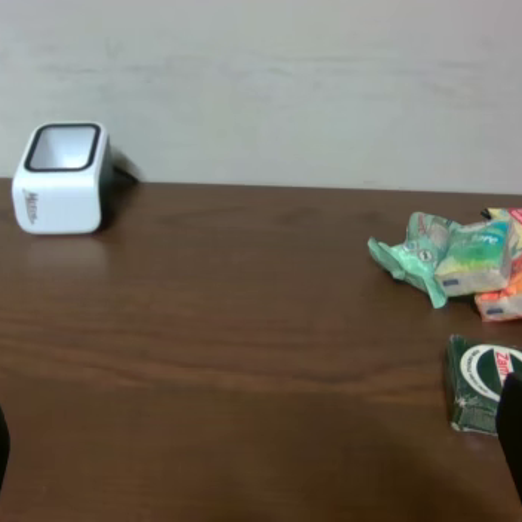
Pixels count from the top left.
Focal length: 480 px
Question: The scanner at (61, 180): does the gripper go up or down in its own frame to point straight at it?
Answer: down

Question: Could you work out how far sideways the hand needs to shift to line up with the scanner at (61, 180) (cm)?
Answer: left 18.1 cm

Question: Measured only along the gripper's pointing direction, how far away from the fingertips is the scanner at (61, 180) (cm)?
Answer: 39.3 cm

